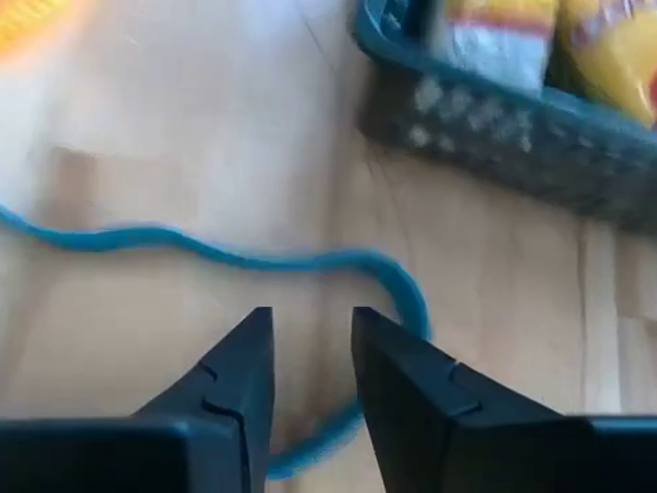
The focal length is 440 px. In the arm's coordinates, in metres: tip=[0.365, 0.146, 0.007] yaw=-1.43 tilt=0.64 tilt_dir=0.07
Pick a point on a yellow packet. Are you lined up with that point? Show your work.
Yellow packet: at (623, 43)
Spot straight below the gripper: (313, 327)
Offset right in the image ≈ 0.087 m
Offset up in the image ≈ 0.078 m
Image right, in the arm's axes = (cos(yaw), sin(yaw)) = (cos(-1.43), sin(-1.43)) = (0.140, -0.990)
Image up, in the arm's axes = (-sin(yaw), cos(yaw)) = (0.990, 0.140)
Move = offset right × image right + offset up × image up = 0.087 × (0.140, -0.990) + 0.078 × (0.990, 0.140) = (0.089, -0.075) m
Goal = tip + move = (0.365, 0.146) + (0.089, -0.075) = (0.454, 0.071) m
Length of the move = √(0.089² + (-0.075)²) = 0.116 m
Lined up (within 0.02 m)? 0.116 ≥ 0.02, so no
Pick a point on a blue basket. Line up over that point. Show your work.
Blue basket: at (553, 145)
Spot straight below the gripper: (313, 327)
Offset right in the image ≈ 0.050 m
Offset up in the image ≈ 0.036 m
Image right, in the arm's axes = (cos(yaw), sin(yaw)) = (cos(-1.43), sin(-1.43)) = (0.140, -0.990)
Image up, in the arm's axes = (-sin(yaw), cos(yaw)) = (0.990, 0.140)
Move = offset right × image right + offset up × image up = 0.050 × (0.140, -0.990) + 0.036 × (0.990, 0.140) = (0.043, -0.044) m
Goal = tip + move = (0.365, 0.146) + (0.043, -0.044) = (0.408, 0.102) m
Length of the move = √(0.043² + (-0.044)²) = 0.062 m
Lined up before moving (within 0.02 m)? 0.062 ≥ 0.02, so no
